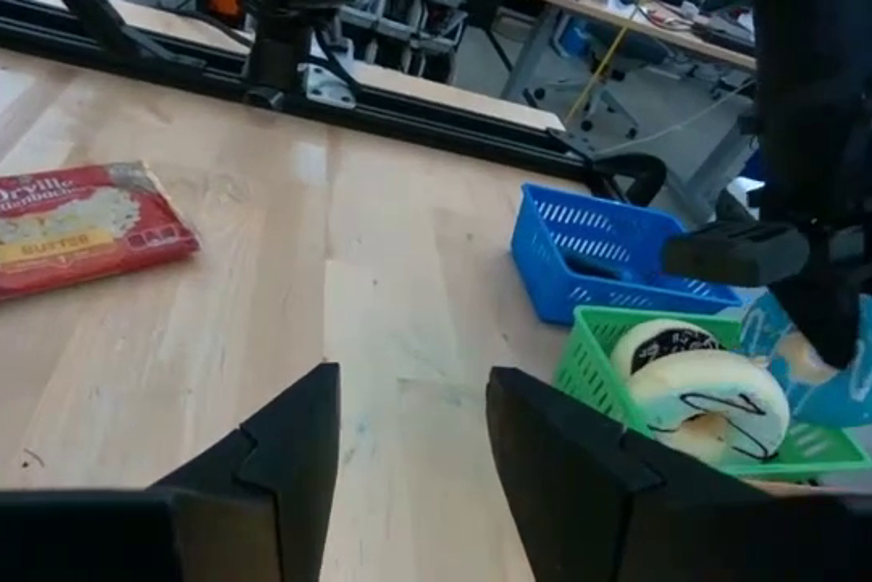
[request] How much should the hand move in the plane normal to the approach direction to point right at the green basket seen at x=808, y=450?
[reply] right: 265 mm, down: 147 mm
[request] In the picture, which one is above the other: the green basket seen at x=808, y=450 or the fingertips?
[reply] the fingertips
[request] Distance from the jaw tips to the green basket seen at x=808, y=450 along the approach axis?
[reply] 171 mm
